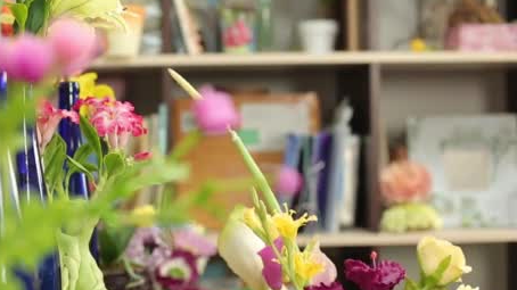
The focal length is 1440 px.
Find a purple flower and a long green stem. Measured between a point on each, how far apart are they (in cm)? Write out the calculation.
Purple flower: pixel (19, 55), depth ≈ 83.6 cm
Long green stem: pixel (256, 174), depth ≈ 142.0 cm
Gap in the image plane ≈ 18.7 cm
Depth gap = 142.0 − 83.6 = 58.4 cm
Distance = √(gap in the image plane² + depth gap²) = √(18.7² + 58.4²) = 61.3 cm
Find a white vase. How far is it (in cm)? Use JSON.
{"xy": [318, 35], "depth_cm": 398.6}
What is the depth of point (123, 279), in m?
2.044
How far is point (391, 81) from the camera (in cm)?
441.8
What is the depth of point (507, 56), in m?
3.921
